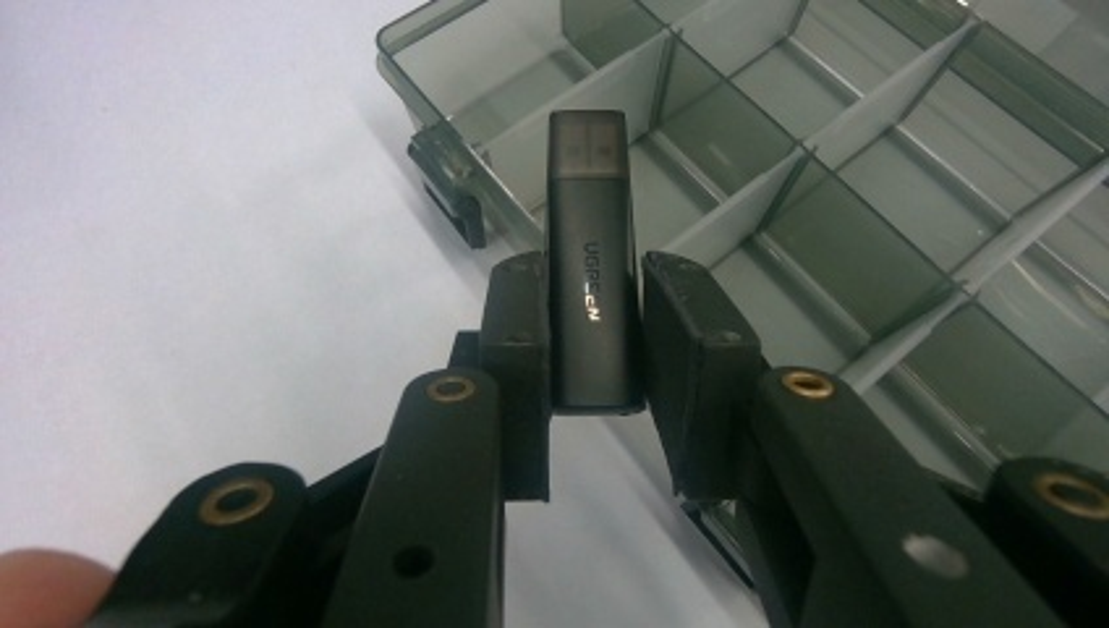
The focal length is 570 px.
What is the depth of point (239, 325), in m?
0.170
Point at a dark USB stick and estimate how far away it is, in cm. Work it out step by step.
Location: (595, 278)
Edge pixels: (550, 264), (631, 260)
Size in the image = √((631 - 550)² + (264 - 260)²) = 81 px
True size ≈ 1.5 cm
Distance = focal length × true size / size in the image = 570 × 1.5 / 81 = 10.6 cm
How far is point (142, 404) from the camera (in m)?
0.162
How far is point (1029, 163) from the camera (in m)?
0.178
